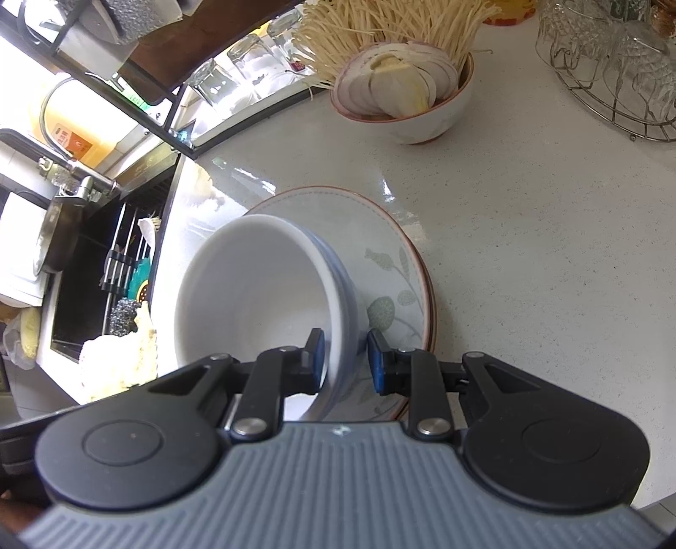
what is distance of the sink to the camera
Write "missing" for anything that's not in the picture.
around 75.4 cm

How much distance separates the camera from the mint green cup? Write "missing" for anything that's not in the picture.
missing

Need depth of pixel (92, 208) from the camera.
around 65.6 cm

